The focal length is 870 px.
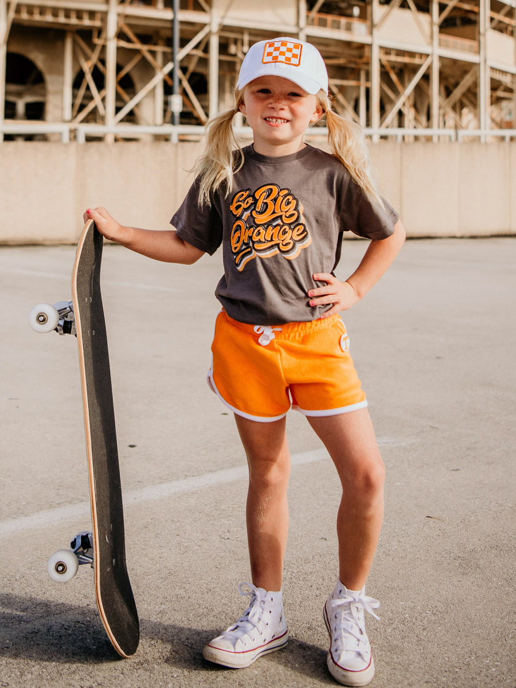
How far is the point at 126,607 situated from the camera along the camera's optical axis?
2.33 meters

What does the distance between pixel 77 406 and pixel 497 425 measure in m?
2.30

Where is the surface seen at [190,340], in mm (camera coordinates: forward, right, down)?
(6609, -512, -28)

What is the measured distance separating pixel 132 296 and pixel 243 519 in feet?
18.4

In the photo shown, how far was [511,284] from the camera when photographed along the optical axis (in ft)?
32.0

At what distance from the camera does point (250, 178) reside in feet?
7.68

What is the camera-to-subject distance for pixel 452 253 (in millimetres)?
13125

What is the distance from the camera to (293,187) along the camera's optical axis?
7.54ft

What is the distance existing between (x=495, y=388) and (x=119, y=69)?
2695cm

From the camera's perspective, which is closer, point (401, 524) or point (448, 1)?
point (401, 524)

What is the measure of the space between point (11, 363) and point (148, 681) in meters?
3.97

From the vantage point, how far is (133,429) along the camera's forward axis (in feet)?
14.7

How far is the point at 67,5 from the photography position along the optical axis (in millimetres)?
25359

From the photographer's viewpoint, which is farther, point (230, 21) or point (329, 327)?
point (230, 21)

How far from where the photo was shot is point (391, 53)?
33.1 m

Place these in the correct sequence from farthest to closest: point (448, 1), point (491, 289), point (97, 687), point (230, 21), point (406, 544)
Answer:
point (448, 1) > point (230, 21) > point (491, 289) > point (406, 544) > point (97, 687)

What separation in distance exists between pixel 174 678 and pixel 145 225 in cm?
1220

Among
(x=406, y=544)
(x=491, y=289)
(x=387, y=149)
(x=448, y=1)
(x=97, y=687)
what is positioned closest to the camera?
(x=97, y=687)

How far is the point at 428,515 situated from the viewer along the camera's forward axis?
3.36 m

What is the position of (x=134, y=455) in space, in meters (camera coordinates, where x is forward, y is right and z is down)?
(4.07, -0.58, 0.52)

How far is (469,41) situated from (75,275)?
36205 millimetres

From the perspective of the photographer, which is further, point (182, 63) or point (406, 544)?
point (182, 63)

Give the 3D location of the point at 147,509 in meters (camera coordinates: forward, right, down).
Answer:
(3.40, -0.43, 0.65)
